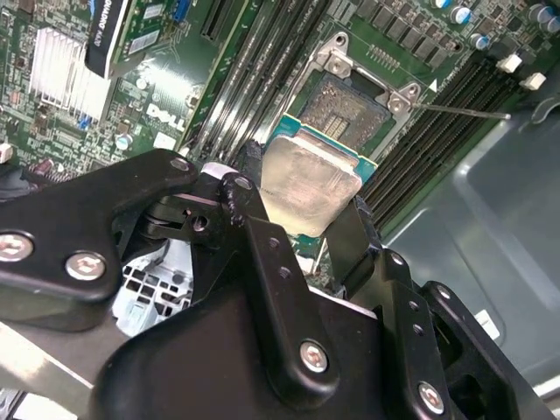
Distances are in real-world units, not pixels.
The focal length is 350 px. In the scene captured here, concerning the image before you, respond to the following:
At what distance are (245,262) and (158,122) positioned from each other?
0.181 meters

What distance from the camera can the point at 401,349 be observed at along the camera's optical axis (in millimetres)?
76

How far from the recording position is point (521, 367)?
15.2cm

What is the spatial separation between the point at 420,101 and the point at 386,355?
18.6 centimetres

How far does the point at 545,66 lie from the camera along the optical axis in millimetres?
207

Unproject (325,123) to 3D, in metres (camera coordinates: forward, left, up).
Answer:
(0.228, -0.031, 0.055)

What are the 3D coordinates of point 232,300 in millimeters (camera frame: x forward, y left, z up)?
(73, 10, -19)

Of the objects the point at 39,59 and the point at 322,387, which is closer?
the point at 322,387

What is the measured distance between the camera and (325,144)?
13.8 centimetres

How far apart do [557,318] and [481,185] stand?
97 millimetres

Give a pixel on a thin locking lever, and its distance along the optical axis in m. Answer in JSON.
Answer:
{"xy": [463, 112], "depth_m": 0.220}

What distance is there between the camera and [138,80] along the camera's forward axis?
215 mm

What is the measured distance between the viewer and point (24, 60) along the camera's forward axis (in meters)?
0.211

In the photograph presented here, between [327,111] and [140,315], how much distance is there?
8.72 inches

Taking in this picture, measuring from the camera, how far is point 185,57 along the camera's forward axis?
0.209 metres

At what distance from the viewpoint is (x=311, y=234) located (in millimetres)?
160

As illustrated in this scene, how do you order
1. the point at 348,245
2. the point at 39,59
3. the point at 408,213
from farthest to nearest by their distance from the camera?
the point at 408,213, the point at 39,59, the point at 348,245

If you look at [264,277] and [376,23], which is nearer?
[264,277]
